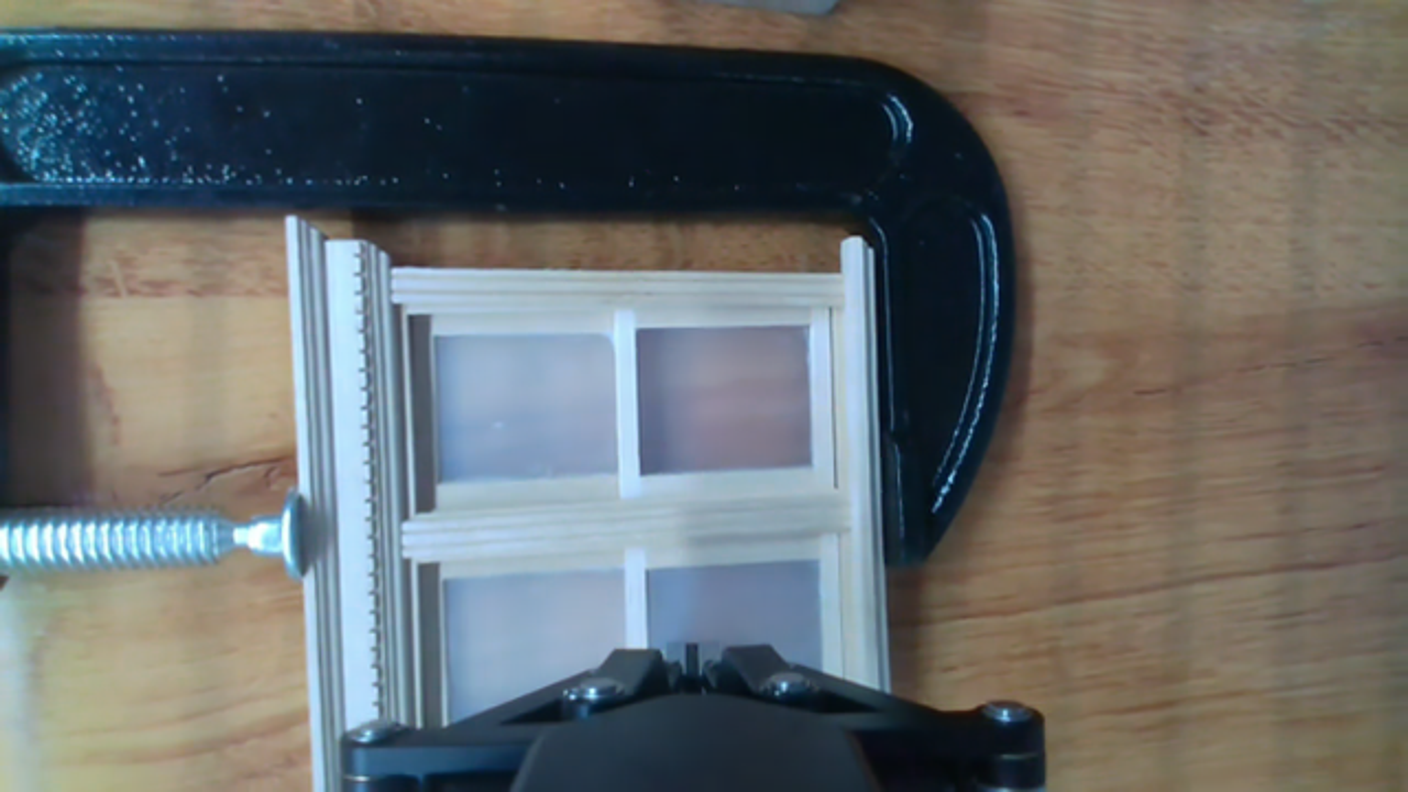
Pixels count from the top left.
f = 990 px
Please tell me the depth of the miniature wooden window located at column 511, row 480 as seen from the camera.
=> approx. 26.7 cm
